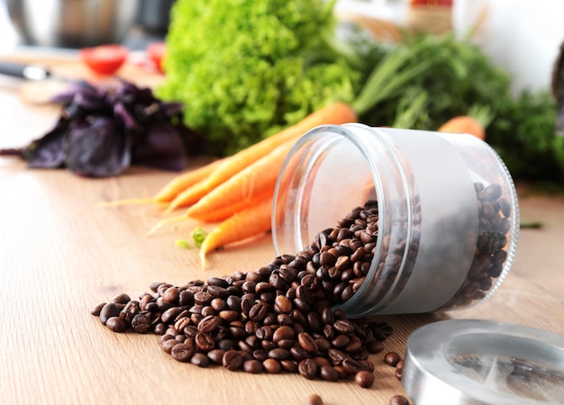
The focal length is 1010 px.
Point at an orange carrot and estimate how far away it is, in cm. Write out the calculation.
Location: (263, 149)
Opposite edges: (168, 209), (348, 104)
Apparent size = √((348 − 168)² + (209 − 104)²) = 208 px
Physical size ≈ 15.9 cm
Depth = focal length × physical size / apparent size = 1010 × 15.9 / 208 = 77.2 cm
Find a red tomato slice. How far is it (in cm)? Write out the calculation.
Location: (104, 58)
Opposite edges: (81, 58), (126, 57)
Apparent size = √((126 − 81)² + (58 − 57)²) = 45 px
Physical size ≈ 5.2 cm
Depth = focal length × physical size / apparent size = 1010 × 5.2 / 45 = 116.7 cm
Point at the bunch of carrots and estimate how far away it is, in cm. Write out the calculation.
Location: (265, 158)
Opposite edges: (151, 231), (430, 67)
Apparent size = √((430 − 151)² + (231 − 67)²) = 324 px
Physical size ≈ 24.0 cm
Depth = focal length × physical size / apparent size = 1010 × 24.0 / 324 = 74.8 cm
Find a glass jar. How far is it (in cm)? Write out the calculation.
Location: (413, 213)
Opposite edges: (281, 170), (513, 251)
Apparent size = √((513 − 281)² + (251 − 170)²) = 246 px
Physical size ≈ 13.7 cm
Depth = focal length × physical size / apparent size = 1010 × 13.7 / 246 = 56.2 cm
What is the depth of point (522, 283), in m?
0.655
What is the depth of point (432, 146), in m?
0.568
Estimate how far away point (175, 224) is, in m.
0.729
